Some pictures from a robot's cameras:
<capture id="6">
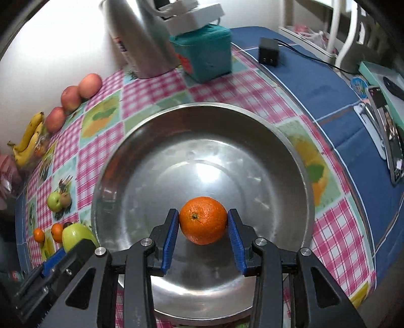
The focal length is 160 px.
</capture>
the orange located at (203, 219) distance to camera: 109mm
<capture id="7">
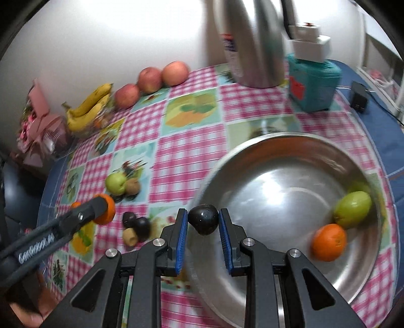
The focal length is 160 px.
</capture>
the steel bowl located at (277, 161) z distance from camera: 179mm
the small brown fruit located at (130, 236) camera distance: 183mm
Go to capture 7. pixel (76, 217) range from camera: 84mm
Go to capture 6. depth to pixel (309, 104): 176mm
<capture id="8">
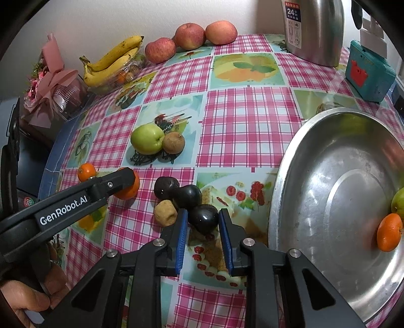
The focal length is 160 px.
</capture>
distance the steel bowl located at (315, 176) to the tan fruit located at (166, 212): 149mm
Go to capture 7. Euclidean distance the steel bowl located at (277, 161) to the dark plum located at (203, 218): 123mm
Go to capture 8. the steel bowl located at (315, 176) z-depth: 122mm
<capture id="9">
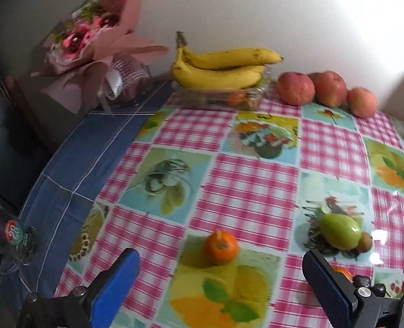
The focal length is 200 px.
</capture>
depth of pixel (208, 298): 172mm
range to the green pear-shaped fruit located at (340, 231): 160mm
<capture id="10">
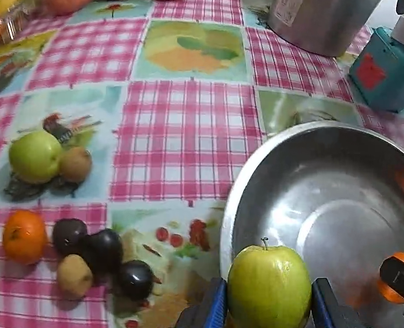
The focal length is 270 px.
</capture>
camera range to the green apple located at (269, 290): 93mm
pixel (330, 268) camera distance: 175mm
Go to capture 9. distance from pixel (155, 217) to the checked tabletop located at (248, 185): 133mm
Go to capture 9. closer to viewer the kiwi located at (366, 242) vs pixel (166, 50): the kiwi located at (366, 242)
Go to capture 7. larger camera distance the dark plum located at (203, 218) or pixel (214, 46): pixel (214, 46)
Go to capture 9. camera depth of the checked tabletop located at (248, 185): 255mm
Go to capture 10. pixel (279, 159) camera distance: 192mm
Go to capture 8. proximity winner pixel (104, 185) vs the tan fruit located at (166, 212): pixel (104, 185)
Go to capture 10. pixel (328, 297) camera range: 85mm
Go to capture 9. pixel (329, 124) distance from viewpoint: 305mm
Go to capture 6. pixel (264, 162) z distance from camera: 157mm
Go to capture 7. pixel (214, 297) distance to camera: 117mm
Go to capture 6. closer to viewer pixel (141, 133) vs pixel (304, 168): pixel (304, 168)
